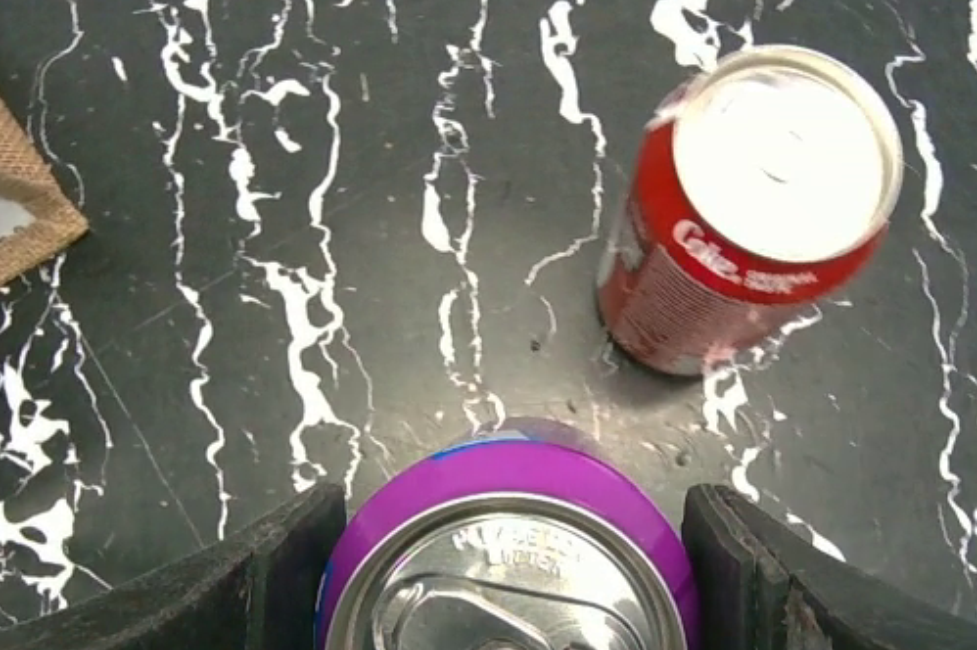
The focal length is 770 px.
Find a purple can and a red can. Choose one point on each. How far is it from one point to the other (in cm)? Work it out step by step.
Purple can: pixel (510, 602), depth ≈ 11.3 cm
Red can: pixel (762, 198), depth ≈ 17.8 cm
Difference in the image plane ≈ 9.4 cm
Depth difference = 17.8 − 11.3 = 6.5 cm
Distance = √(difference in the image plane² + depth difference²) = √(9.4² + 6.5²) = 11.4 cm
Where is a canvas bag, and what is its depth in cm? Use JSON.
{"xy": [4, 218], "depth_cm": 25.7}
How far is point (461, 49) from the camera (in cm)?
30.0
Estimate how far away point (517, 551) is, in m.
0.114
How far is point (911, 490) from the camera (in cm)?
28.8
